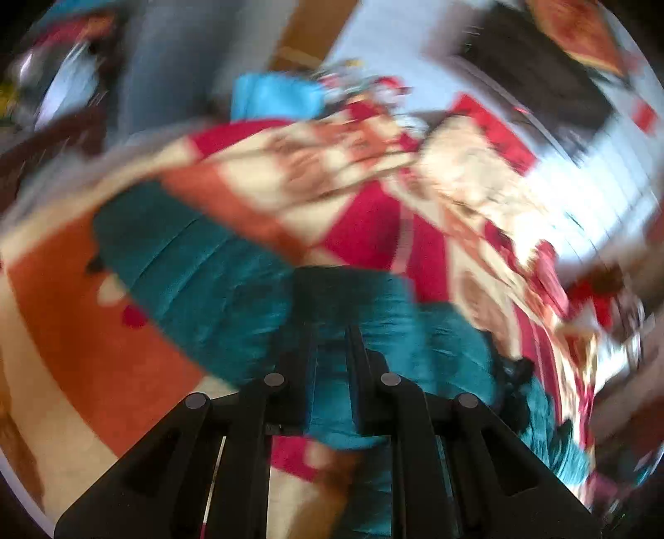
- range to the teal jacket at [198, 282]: 22.2 cm
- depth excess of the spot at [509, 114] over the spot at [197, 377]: 59.8 cm
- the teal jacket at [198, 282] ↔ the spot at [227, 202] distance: 15.1 cm
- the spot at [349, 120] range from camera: 78.2 cm
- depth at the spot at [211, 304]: 21.4 cm
